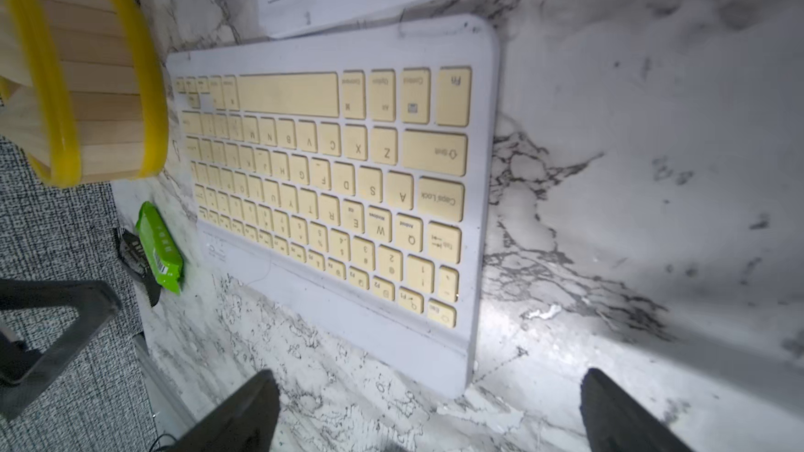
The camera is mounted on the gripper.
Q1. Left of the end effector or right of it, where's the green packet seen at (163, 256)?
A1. left

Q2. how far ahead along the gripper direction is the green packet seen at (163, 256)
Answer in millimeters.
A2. 188 millimeters

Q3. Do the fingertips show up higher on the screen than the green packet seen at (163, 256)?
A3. no

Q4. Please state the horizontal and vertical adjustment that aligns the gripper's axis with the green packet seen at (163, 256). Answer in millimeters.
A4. left: 263 millimeters and down: 76 millimeters

